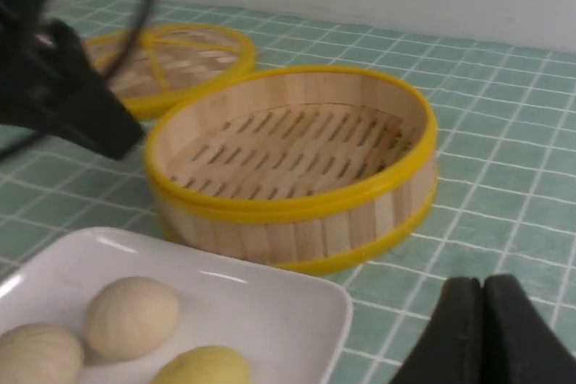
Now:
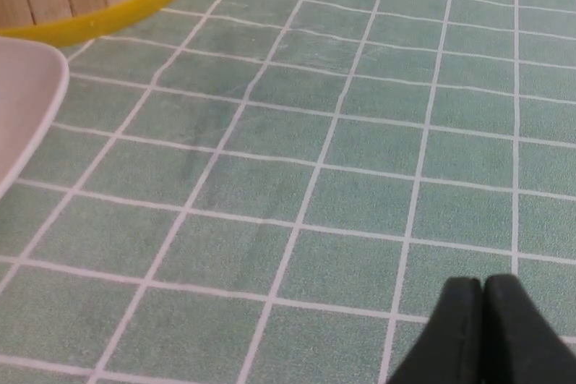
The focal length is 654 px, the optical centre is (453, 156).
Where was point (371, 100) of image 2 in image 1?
[575, 331]
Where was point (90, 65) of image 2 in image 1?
[360, 290]
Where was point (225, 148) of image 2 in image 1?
hidden
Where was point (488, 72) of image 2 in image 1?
out of view
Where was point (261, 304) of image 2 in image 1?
out of view
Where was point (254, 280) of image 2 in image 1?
out of view
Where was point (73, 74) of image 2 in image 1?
[350, 297]
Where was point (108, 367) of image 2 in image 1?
out of view
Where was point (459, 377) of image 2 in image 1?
on the gripper
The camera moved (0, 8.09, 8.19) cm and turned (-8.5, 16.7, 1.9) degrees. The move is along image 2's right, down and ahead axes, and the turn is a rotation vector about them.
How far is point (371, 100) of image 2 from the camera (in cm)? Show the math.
Same point in image 1: (575, 331)
Lens distortion: small
Corrected for the turn = (575, 331) rotated by (8.5, -16.7, -1.9) degrees = (386, 227)
Shift in y = 227 − 100 = 127 px
Pixels from centre = 227 − 156 = 71 px
Depth = (focal length × move down − pixels from centre × move ahead) / shift = (654 × 8.09 − 71 × 8.19) / 127 = (5290.86 − 581.49) / 127 = 4709.37 / 127 = 37.1 cm
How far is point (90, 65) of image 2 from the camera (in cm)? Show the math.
Same point in image 1: (360, 290)
Lens distortion: small
Corrected for the turn = (360, 290) rotated by (8.5, -16.7, -1.9) degrees = (158, 204)
Shift in y = 204 − 65 = 139 px
Pixels from centre = 204 − 156 = 48 px
Depth = (focal length × move down − pixels from centre × move ahead) / shift = (654 × 8.09 − 48 × 8.19) / 139 = (5290.86 − 393.12) / 139 = 4897.74 / 139 = 35.2 cm
